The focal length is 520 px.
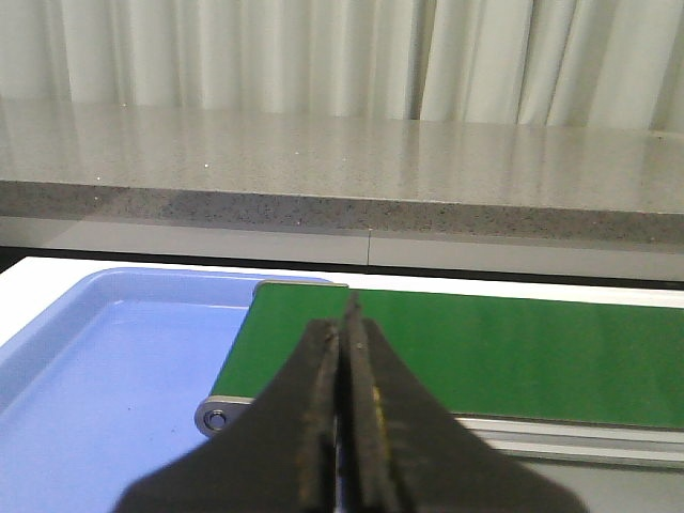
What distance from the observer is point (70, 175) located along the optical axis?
2.081 ft

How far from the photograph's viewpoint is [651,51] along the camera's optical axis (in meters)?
1.113

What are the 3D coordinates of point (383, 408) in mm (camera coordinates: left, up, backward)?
(-6, -26, -78)

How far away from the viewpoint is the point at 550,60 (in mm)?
1115

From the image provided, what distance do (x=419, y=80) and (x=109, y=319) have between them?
34.61 inches

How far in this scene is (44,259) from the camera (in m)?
0.636

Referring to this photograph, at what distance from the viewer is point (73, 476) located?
333mm

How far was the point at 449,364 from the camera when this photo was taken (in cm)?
35.1

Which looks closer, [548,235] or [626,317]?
[626,317]

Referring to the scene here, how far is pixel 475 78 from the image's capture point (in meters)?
1.143

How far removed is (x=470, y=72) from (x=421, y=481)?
1.179m

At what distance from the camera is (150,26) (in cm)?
109.8

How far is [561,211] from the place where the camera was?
0.592 metres

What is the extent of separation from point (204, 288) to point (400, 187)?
0.265 meters

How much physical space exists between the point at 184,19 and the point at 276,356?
95.8cm

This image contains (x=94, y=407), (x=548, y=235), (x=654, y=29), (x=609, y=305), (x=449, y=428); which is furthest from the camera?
(x=654, y=29)

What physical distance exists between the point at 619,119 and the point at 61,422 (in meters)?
1.207

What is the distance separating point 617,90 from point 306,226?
89.9 centimetres

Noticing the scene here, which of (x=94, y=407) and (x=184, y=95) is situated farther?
(x=184, y=95)

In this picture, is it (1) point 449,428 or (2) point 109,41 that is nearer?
(1) point 449,428

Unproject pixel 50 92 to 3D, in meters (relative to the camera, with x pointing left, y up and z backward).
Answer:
(0.644, 0.309, -1.165)

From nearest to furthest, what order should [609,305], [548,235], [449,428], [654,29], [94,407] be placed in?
1. [449,428]
2. [94,407]
3. [609,305]
4. [548,235]
5. [654,29]

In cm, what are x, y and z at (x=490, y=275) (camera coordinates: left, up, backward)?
(-17.9, -5.2, -63.9)
